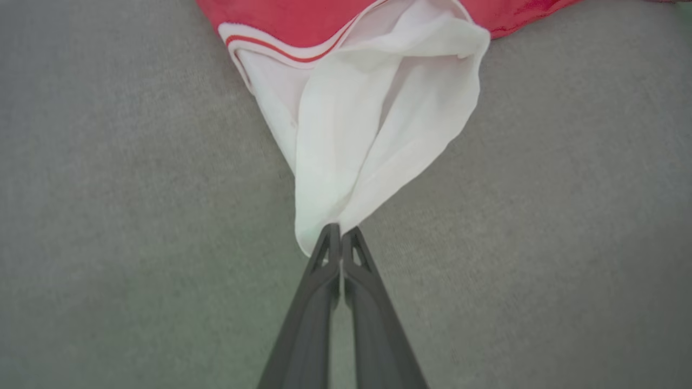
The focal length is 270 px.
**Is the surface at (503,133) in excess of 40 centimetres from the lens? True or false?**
false

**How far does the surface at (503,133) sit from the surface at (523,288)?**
I'd say 10.1 centimetres.

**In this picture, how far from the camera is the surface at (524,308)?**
It's about 15.7 centimetres away.

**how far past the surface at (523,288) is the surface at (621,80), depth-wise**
The surface at (621,80) is farther by 3.6 centimetres.

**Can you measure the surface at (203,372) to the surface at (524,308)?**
roughly 19.0 centimetres

